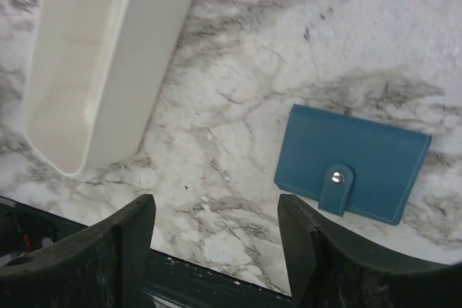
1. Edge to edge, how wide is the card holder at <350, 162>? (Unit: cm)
around 10.2 cm
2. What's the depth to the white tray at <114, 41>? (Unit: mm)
around 243 mm
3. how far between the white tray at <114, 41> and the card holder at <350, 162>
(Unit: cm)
around 20.9 cm
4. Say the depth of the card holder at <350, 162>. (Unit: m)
around 0.243 m
